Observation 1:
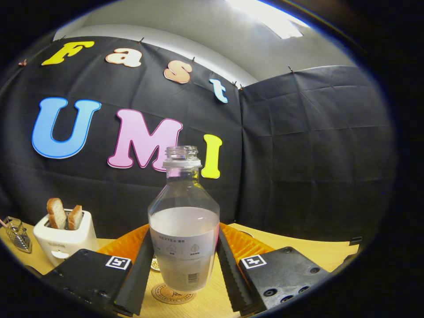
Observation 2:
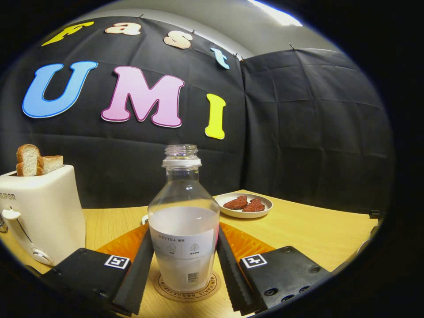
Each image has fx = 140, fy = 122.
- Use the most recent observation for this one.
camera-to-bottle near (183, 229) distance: 0.09 m
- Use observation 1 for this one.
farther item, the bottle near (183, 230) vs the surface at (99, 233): the surface at (99, 233)
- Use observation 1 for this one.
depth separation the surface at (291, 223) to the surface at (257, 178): 0.25 m
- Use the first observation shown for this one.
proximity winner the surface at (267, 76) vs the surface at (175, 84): the surface at (175, 84)
